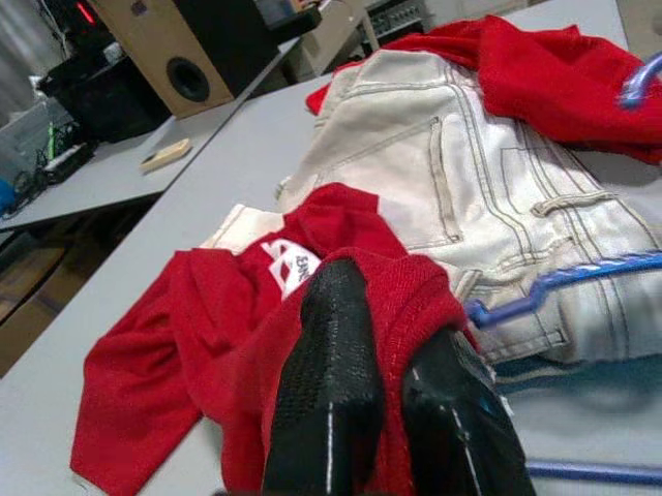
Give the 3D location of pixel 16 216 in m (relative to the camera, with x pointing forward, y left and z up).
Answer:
(1.117, 0.841, 0.085)

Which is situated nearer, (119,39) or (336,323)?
(336,323)

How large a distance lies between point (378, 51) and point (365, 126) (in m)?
0.089

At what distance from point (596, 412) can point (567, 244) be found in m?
0.106

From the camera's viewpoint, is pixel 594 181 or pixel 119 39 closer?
pixel 594 181

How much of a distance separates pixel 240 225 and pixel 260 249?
164 mm

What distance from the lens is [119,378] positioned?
0.353 meters

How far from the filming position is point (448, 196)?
36.2 cm

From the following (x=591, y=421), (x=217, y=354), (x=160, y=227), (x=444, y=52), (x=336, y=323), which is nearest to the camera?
(x=336, y=323)

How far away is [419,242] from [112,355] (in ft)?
0.924

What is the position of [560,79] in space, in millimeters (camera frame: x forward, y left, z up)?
(346, -190, 141)

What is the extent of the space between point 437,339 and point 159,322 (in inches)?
14.28

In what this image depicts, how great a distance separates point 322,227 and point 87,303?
44.0 cm

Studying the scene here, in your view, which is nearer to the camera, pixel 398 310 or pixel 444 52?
pixel 398 310

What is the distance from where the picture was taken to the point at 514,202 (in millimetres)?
339

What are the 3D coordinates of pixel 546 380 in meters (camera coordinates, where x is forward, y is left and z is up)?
(0.245, -0.126, -0.078)

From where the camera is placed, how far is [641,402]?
220 mm

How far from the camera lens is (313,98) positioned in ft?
2.377

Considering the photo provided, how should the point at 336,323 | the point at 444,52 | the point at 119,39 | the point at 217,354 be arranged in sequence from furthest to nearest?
1. the point at 119,39
2. the point at 444,52
3. the point at 217,354
4. the point at 336,323

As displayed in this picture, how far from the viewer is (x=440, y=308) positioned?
6.6 centimetres

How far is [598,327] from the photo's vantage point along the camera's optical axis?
0.706ft

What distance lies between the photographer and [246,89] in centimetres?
98.8

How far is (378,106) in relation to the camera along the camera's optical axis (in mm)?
416
